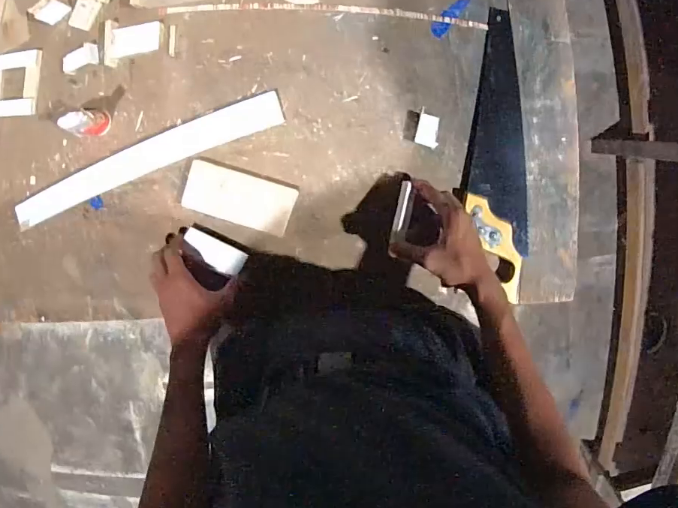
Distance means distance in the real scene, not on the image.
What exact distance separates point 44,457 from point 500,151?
190.2 centimetres

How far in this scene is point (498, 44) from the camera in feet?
1.841

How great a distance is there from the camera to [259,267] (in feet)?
2.059

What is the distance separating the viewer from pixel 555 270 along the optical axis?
24.62 inches

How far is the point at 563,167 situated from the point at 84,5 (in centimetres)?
72.9

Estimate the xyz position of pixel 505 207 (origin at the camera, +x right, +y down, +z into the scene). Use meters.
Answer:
(0.225, -0.065, 0.601)

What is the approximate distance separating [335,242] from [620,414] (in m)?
1.274

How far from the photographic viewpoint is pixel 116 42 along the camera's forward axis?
1.822ft

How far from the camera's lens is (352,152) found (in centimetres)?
60.8

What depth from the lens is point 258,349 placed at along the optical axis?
481 mm

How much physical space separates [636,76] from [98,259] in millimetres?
1347

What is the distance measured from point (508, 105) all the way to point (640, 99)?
0.794 meters

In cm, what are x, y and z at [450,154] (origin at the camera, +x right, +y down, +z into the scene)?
(14.8, -13.4, 59.7)

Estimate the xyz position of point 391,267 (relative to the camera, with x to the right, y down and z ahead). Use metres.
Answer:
(0.073, 0.019, 0.645)

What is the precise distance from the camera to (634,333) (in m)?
1.188

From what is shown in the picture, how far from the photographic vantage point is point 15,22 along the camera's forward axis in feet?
1.762

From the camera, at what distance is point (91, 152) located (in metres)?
0.611
